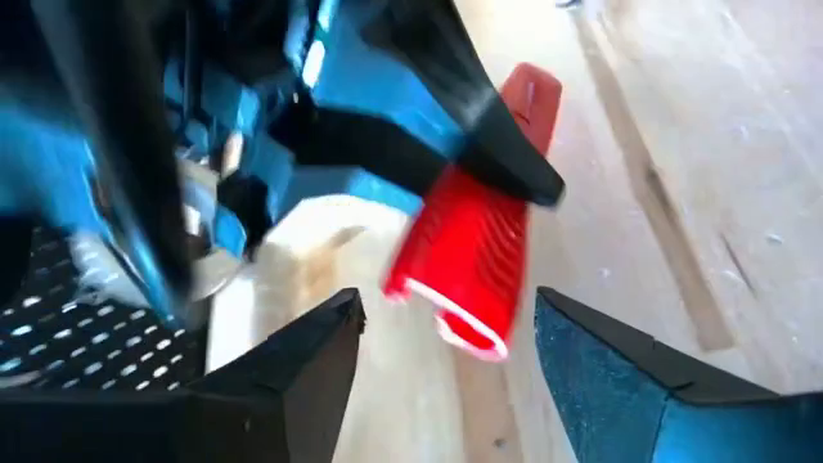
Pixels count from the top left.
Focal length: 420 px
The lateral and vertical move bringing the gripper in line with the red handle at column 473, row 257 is 0.5cm to the right and 1.5cm up.
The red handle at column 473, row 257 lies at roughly 10.2cm from the camera.
